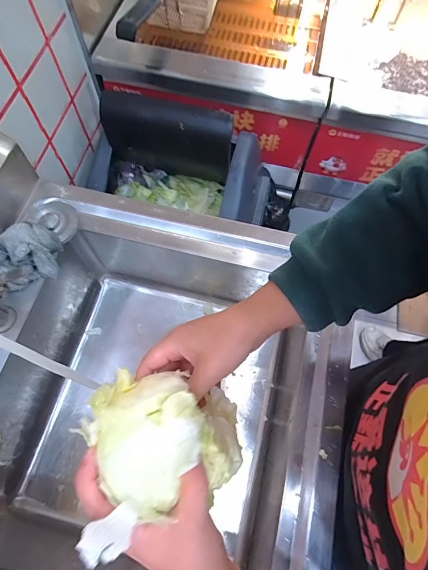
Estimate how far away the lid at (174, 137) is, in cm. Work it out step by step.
Opposite edges: (101, 122), (231, 149)
Actual size: about 26.8 cm
Size in the image = sqrt((231 - 101)^2 + (149 - 122)^2) = 133 px
Focal length: about 340 px
Depth = focal length * actual size / size in the image = 340 * 26.8 / 133 = 68.5 cm
